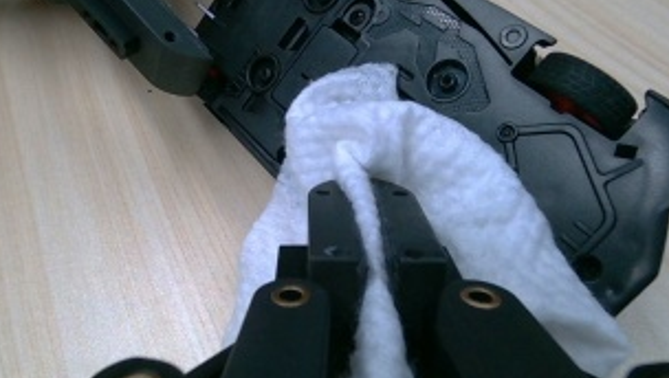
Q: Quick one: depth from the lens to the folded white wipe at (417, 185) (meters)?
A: 0.104m
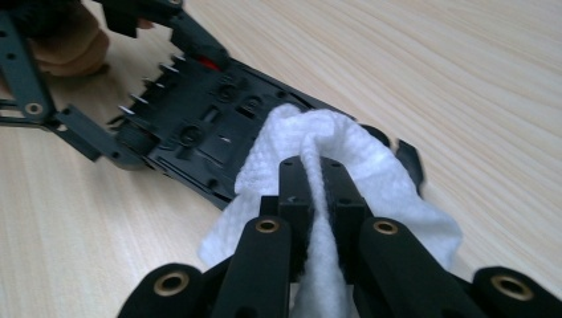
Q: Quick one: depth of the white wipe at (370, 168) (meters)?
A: 0.107m
